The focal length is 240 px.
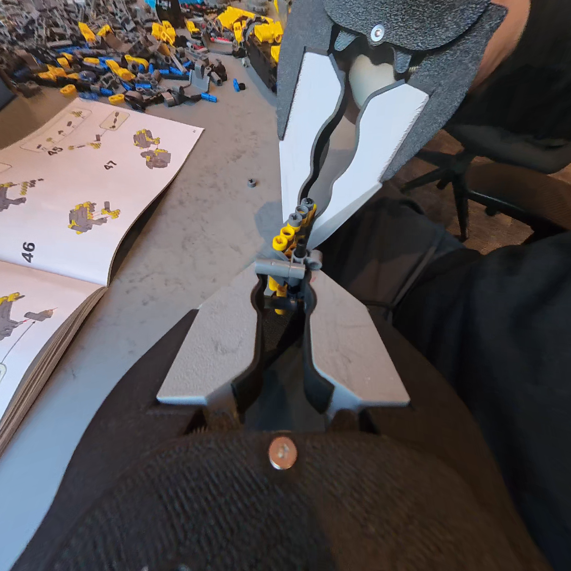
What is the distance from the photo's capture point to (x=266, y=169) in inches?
8.89

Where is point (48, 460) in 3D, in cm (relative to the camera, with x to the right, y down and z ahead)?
(-11.4, 8.4, 11.5)

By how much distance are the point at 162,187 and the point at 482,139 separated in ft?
3.45

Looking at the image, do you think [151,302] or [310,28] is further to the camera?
[151,302]

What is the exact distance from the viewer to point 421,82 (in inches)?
4.33

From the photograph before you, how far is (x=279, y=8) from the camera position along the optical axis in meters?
0.24

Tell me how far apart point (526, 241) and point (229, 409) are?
0.49 meters

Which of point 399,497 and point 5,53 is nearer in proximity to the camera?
point 399,497

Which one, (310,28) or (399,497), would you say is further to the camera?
(310,28)

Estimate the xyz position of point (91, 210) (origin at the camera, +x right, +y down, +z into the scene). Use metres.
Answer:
(-0.134, -0.052, 0.166)

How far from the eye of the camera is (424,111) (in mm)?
113

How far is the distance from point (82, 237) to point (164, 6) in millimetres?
353

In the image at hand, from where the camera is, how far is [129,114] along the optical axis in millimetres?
233

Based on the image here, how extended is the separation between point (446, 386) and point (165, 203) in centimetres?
21.1

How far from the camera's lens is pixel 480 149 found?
0.83 m

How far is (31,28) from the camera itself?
0.26 metres

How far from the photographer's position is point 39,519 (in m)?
0.11

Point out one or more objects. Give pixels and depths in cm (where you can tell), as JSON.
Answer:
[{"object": "table", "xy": [200, 216], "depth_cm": 19.2}, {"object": "worktop", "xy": [197, 247], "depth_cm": 17.9}, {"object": "black office chair", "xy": [482, 160]}, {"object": "floor", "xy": [432, 197], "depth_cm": 120.3}]
